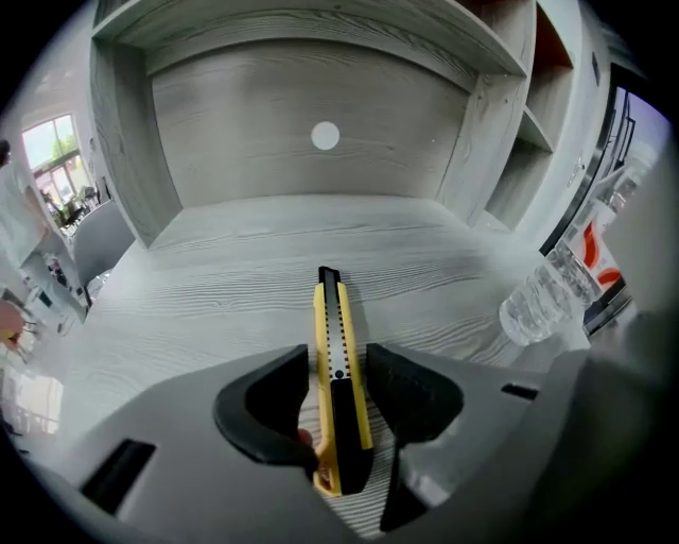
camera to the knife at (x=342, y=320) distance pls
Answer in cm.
11.3 cm.

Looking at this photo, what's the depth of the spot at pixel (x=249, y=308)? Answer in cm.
12.8 cm.

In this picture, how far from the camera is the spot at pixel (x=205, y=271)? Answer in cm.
14.9 cm.

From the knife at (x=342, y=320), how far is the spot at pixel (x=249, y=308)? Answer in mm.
82 mm.

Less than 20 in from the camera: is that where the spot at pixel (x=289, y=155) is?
Yes.

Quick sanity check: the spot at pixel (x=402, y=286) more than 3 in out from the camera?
Yes.

